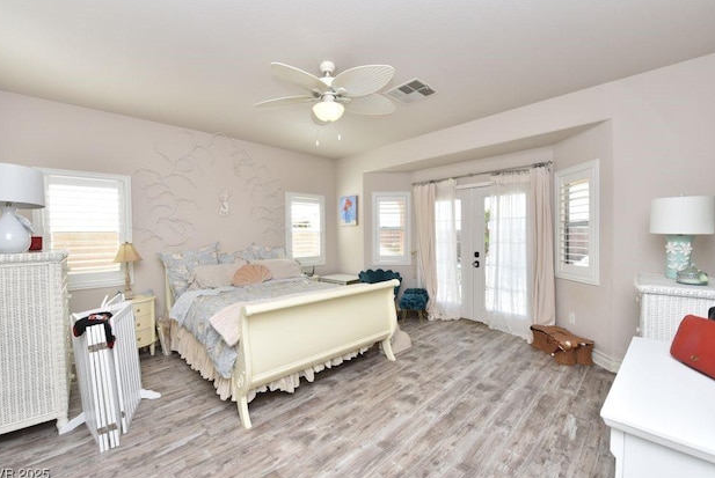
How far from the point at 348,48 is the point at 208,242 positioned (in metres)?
3.14

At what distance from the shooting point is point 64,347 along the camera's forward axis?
212cm

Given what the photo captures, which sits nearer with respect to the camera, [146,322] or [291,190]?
[146,322]

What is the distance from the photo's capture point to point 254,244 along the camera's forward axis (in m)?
4.61

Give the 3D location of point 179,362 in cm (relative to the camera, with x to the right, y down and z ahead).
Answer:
(-194, 135, 327)

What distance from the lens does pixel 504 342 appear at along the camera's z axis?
12.5 ft

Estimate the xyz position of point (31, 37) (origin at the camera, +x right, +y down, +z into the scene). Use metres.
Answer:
(-2.27, -1.41, 2.09)

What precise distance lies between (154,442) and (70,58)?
116 inches

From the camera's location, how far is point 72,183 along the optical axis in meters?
3.20

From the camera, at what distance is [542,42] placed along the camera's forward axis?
2237mm

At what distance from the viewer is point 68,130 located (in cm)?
318

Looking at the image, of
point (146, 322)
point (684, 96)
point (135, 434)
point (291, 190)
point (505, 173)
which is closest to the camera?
point (135, 434)

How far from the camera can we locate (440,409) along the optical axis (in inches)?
94.1

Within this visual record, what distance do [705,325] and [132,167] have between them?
487 cm

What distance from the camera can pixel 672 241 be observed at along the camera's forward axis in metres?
2.37

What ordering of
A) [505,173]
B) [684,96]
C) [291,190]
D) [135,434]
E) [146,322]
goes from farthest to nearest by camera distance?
[291,190]
[505,173]
[146,322]
[684,96]
[135,434]

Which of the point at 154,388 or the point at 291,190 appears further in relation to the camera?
the point at 291,190

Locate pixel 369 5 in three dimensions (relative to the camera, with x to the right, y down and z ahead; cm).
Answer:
(7, -142, 184)

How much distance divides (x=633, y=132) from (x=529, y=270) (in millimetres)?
1791

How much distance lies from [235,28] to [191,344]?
2.78 meters

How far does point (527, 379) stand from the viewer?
286 cm

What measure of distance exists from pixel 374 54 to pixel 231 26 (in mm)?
1029

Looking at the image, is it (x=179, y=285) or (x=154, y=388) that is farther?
(x=179, y=285)
